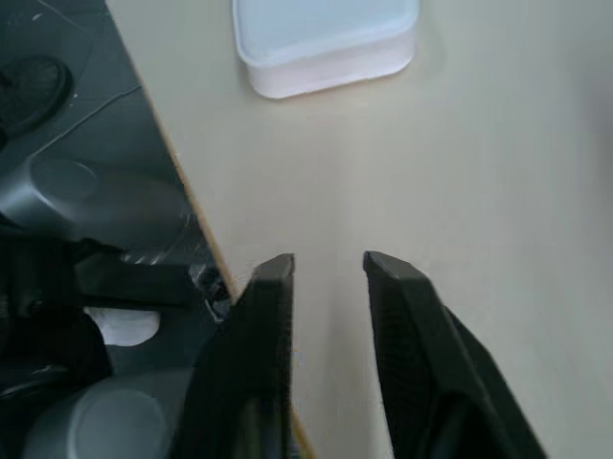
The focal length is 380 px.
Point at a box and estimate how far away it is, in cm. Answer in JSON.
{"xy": [325, 38], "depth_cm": 16.1}
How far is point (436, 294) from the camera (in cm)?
7.2
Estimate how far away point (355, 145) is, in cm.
16.8
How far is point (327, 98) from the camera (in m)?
0.182
